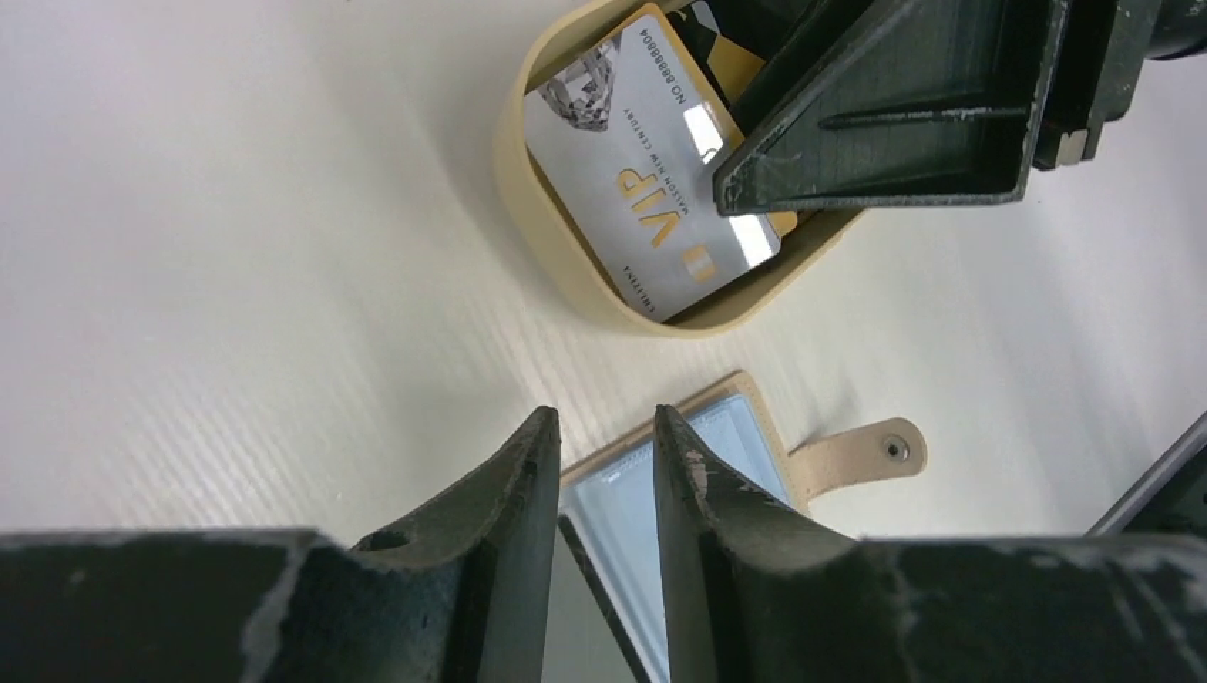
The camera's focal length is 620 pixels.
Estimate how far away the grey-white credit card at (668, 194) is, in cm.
19.8
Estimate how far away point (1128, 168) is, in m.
0.34
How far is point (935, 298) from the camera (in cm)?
28.1
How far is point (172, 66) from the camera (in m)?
0.17
